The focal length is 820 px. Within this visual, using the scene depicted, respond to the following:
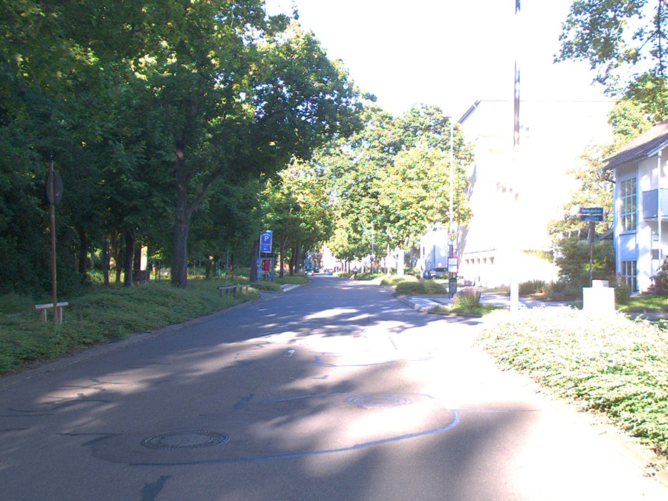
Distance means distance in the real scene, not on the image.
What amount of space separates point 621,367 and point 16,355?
28.2 feet

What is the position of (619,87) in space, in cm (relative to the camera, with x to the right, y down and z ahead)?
(541, -294, 1543)

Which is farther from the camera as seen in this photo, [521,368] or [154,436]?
[521,368]

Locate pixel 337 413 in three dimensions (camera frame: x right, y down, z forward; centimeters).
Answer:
(4, 163, 861)

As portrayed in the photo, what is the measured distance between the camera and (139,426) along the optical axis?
8.11m

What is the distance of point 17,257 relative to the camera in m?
27.4

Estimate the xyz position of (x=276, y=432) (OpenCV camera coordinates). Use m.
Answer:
(-0.54, 1.63, 7.74)

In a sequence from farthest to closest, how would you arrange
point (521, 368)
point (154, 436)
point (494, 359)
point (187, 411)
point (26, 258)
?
1. point (26, 258)
2. point (494, 359)
3. point (521, 368)
4. point (187, 411)
5. point (154, 436)

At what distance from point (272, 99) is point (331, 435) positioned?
69.1ft

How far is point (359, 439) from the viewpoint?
7413mm

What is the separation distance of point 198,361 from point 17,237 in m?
19.1

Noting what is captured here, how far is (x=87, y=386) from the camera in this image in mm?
11156

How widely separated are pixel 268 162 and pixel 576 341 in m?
21.5

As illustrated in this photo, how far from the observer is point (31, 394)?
10501mm

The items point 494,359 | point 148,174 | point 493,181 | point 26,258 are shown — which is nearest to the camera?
point 494,359

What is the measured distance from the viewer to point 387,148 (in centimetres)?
7182

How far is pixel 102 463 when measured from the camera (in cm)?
665

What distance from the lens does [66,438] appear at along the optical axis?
7.69 m

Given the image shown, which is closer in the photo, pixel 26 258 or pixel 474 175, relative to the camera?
pixel 26 258

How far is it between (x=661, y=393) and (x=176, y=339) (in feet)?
42.8

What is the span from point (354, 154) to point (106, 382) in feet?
186

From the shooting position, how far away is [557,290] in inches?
1369

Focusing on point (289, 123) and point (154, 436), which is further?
point (289, 123)
